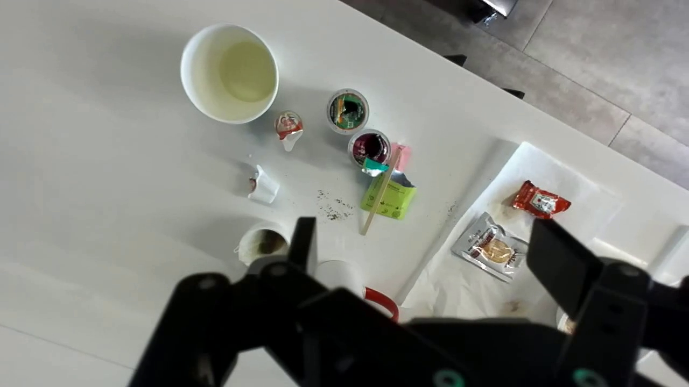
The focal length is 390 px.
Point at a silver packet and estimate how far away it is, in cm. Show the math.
Location: (493, 250)
Opposite edges: (480, 267), (502, 228)
Apparent span = √((502 − 480)² + (267 − 228)²) = 45 px
Physical span ≈ 6.2 cm
Depth = focal length × physical span / apparent span = 390 × 6.2 / 45 = 53.7 cm
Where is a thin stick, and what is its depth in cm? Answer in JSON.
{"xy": [398, 152], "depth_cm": 47.2}
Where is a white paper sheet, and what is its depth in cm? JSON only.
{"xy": [455, 291], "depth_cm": 56.3}
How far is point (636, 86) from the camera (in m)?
1.29
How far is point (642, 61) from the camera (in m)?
1.27
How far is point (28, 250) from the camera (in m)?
0.53
